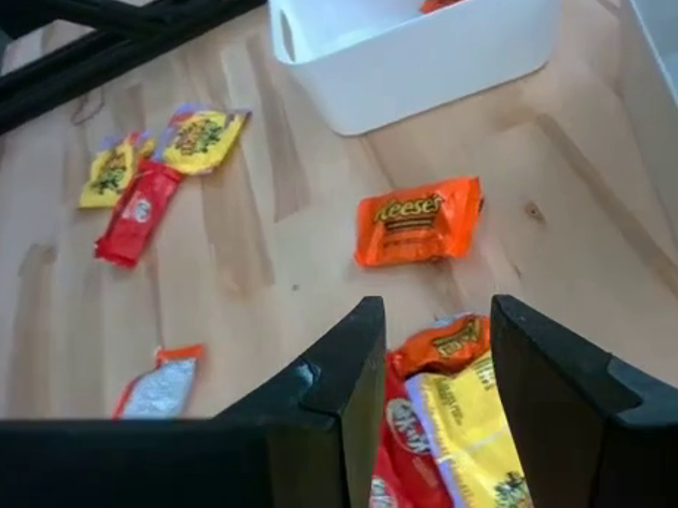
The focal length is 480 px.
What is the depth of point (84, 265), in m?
0.381
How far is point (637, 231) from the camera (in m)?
0.276
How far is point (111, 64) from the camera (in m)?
0.498
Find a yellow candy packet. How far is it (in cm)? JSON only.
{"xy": [114, 167], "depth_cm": 40.7}
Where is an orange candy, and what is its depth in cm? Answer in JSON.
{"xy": [417, 221], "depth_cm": 29.7}
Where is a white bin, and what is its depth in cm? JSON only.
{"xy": [382, 59], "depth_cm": 31.0}
